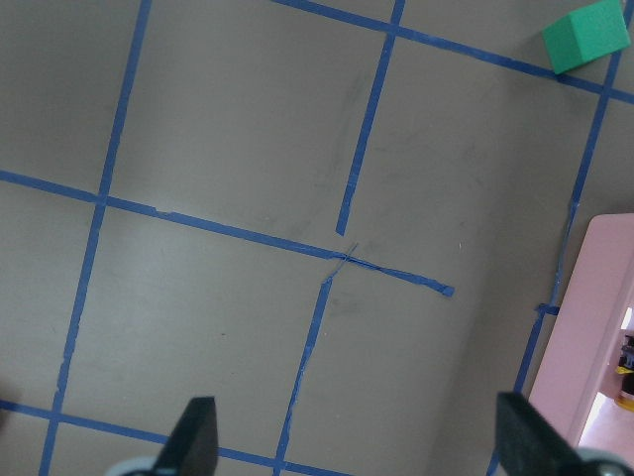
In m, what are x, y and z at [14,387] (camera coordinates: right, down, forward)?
(-0.320, 0.156, 0.482)

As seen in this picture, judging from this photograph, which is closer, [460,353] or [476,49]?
[476,49]

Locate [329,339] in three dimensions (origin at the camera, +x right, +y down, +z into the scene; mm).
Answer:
(12, 107, 493)

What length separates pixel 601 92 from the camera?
47.8cm

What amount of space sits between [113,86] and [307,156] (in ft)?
0.666

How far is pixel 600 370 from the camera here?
409 mm

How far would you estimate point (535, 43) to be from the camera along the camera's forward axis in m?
0.469

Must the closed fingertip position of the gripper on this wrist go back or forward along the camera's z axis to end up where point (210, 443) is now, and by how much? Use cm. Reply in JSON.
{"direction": "back", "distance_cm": 2.2}

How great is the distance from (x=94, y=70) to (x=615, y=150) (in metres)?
0.541

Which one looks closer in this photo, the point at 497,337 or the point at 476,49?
the point at 476,49

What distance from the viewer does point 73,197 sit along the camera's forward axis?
464 mm

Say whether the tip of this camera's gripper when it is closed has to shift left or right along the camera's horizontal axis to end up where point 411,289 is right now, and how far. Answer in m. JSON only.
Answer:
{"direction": "right", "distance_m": 0.087}

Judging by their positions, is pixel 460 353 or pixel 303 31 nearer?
pixel 303 31

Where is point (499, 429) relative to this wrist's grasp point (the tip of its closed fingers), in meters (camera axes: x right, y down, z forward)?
(0.044, 0.001, -0.018)

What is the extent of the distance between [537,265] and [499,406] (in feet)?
1.305

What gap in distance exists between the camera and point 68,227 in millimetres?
467

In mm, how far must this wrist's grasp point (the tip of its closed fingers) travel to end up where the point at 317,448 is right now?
387

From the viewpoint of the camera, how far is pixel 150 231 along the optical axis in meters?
0.471

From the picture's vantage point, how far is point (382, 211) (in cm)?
48.1

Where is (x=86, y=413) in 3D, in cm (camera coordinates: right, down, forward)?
(-24.7, 18.5, 48.9)

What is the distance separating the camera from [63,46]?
44.7 cm

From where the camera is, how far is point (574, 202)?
49.0 centimetres

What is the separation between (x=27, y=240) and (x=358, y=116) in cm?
35.9

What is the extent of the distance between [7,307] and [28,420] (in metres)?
0.124

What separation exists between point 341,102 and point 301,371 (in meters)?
0.285
